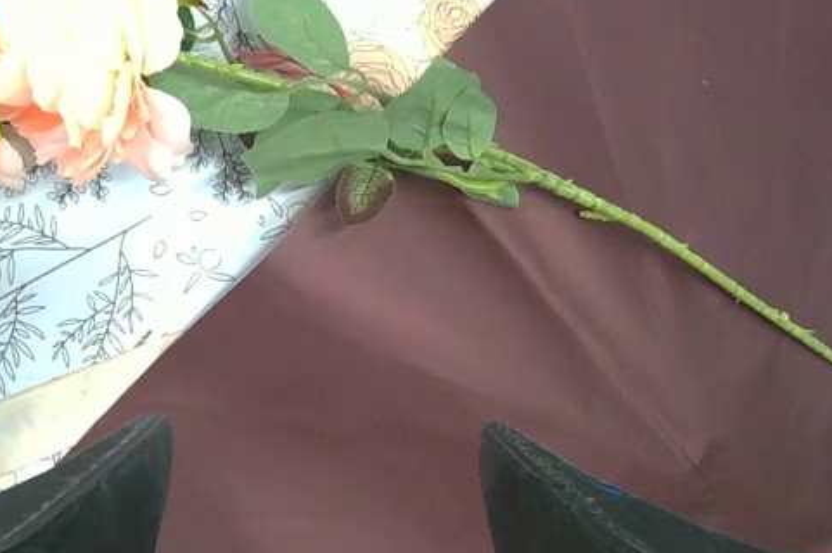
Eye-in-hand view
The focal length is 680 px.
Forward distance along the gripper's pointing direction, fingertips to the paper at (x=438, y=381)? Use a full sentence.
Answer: Counting only the direction the gripper points, the paper at (x=438, y=381) is ahead of the jaw tips by 0.086 m.
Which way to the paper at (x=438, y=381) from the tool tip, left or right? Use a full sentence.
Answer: To reach the paper at (x=438, y=381), the hand has to go right.
